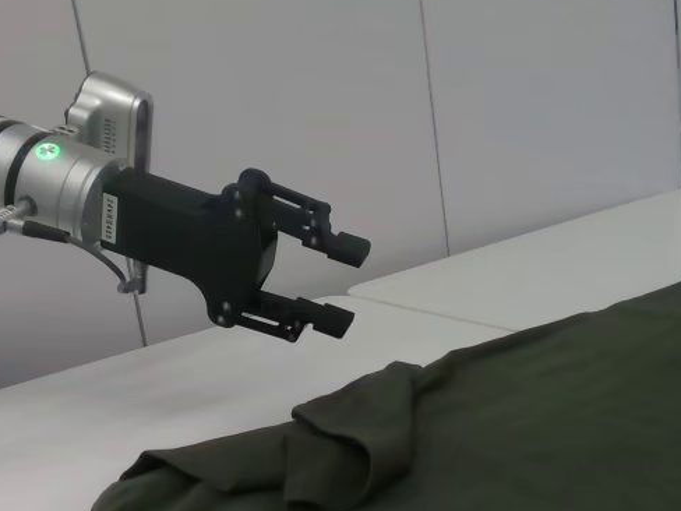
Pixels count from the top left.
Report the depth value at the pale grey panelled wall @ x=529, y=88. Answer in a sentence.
The pale grey panelled wall @ x=529, y=88 is at a depth of 110.4 cm.
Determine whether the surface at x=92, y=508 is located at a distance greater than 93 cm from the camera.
Nope
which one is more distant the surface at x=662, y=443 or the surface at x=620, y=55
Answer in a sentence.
Measured from the camera, the farther of the surface at x=662, y=443 and the surface at x=620, y=55 is the surface at x=620, y=55.
